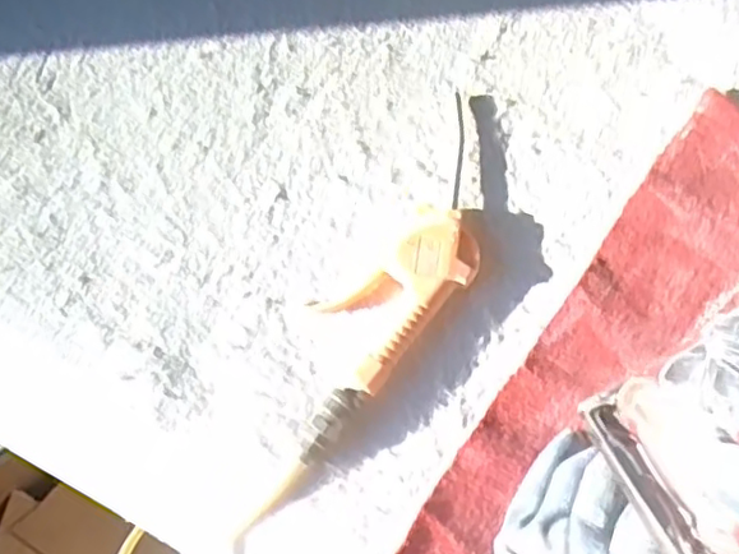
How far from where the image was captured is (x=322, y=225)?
53.0cm

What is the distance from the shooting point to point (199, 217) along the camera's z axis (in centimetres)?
53.0

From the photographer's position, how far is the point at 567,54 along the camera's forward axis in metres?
0.561

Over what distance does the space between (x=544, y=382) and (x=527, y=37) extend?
0.252 meters

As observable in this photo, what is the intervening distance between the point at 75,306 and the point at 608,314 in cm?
34.7

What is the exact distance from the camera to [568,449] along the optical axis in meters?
0.461

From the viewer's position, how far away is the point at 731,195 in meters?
0.519

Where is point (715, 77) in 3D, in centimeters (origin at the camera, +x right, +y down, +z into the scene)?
(24.4, -14.1, 55.2)

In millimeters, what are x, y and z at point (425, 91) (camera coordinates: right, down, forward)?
(40, -132, 554)

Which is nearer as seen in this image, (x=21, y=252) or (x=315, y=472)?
(x=315, y=472)

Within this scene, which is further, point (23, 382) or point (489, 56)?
point (489, 56)

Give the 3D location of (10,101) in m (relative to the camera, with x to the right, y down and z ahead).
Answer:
(-0.255, -0.125, 0.551)

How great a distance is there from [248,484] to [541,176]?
28.1 centimetres

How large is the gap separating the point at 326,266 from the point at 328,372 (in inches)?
2.80

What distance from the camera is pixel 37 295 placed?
51.4cm

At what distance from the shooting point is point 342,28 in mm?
570

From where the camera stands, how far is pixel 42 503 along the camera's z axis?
1.014 meters

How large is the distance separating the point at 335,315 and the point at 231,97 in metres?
0.175

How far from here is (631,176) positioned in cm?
53.2

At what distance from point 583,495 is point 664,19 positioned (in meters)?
0.349
